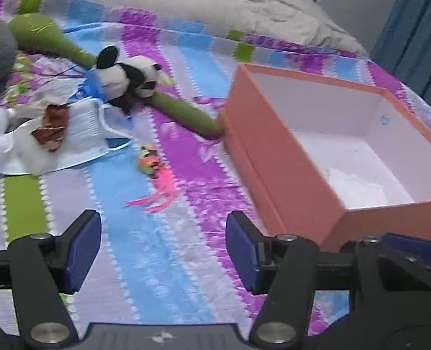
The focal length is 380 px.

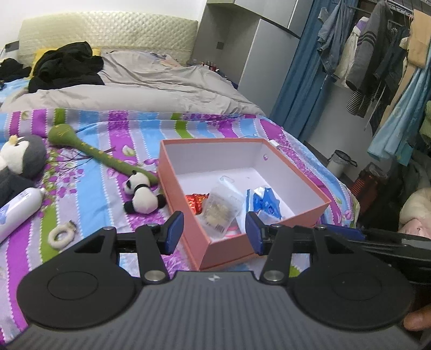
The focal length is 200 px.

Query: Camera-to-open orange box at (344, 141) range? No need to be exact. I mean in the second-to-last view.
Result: Close to 714 mm.
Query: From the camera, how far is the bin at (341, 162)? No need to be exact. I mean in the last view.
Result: I'd estimate 1851 mm.
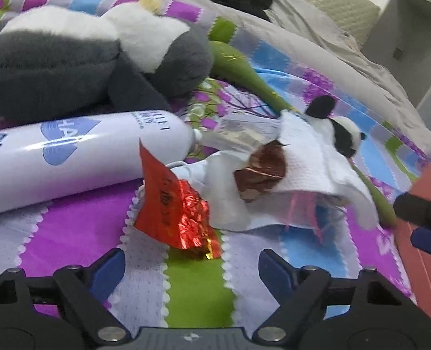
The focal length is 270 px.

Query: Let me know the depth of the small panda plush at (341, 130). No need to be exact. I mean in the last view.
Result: Approximately 317 mm.
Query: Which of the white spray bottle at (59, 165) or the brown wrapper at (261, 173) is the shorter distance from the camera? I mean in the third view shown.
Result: The white spray bottle is closest.
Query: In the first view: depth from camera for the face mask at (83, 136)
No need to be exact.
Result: Looks like 457 mm.
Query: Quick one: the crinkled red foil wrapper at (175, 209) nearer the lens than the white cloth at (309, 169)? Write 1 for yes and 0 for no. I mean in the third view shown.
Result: 1
